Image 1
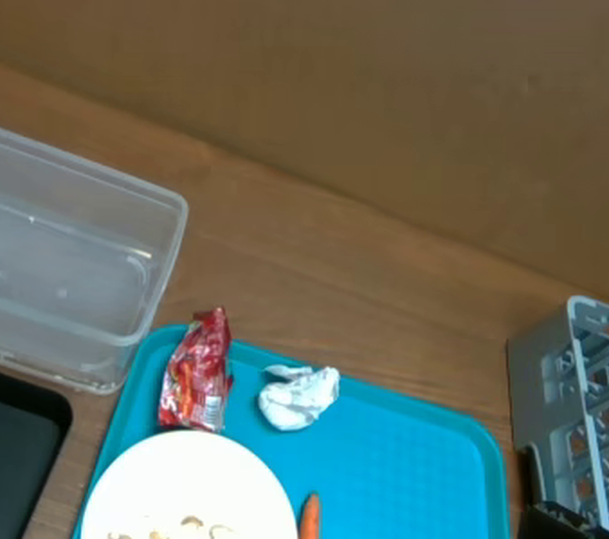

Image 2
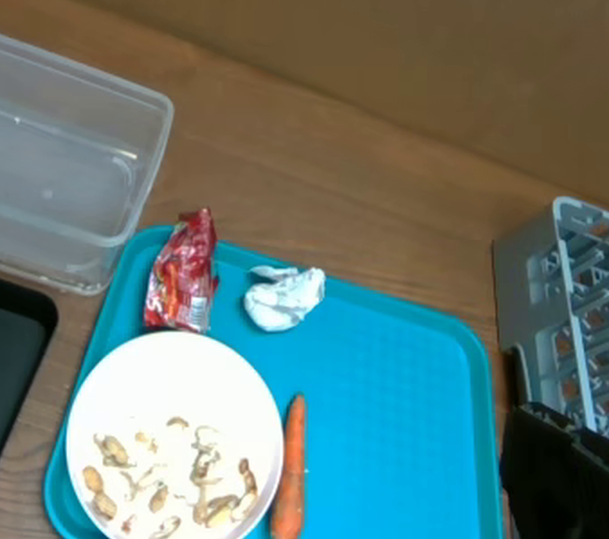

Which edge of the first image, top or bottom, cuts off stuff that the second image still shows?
bottom
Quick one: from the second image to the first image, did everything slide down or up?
down
